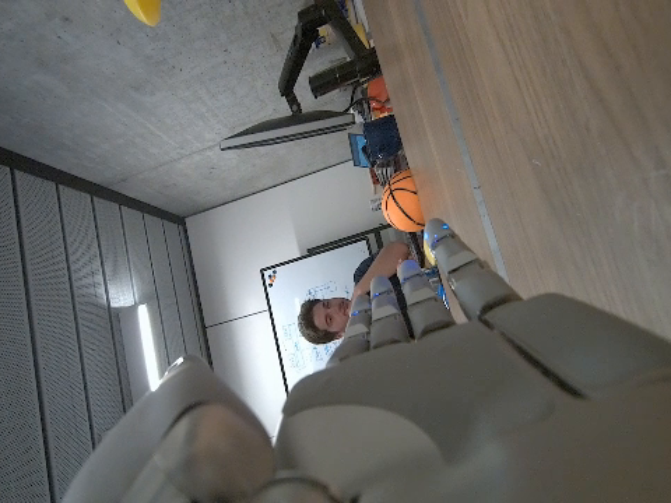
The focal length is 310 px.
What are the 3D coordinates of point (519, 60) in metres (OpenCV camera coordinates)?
(0.110, -0.105, 0.198)

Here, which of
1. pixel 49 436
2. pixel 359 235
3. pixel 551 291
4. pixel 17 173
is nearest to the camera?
pixel 551 291

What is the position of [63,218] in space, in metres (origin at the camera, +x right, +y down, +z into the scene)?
(-1.377, -0.151, 1.499)

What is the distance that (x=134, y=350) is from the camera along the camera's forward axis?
5.300ft

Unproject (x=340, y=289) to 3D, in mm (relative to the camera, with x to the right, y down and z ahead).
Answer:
(26, 236, 2028)

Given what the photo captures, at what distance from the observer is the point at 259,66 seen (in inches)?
52.31

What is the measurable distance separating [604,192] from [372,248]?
1.96 meters

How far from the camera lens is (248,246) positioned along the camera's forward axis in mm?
2433

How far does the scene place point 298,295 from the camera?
2.07m

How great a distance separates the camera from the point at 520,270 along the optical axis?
26.2 centimetres

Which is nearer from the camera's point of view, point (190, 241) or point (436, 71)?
point (436, 71)

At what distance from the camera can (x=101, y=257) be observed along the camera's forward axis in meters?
1.66

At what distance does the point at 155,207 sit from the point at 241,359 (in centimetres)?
122.0

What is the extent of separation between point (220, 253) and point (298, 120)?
1862 millimetres

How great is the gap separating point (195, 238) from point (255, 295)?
0.69 m

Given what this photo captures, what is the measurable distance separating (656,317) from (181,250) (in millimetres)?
2617

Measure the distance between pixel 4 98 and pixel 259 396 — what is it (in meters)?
2.01

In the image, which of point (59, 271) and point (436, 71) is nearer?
point (436, 71)

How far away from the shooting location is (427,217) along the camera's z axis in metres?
0.52

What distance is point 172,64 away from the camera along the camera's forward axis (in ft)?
3.91

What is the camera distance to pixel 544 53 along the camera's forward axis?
0.578 ft

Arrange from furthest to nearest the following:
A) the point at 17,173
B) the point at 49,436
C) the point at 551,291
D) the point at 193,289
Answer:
the point at 193,289 → the point at 17,173 → the point at 49,436 → the point at 551,291
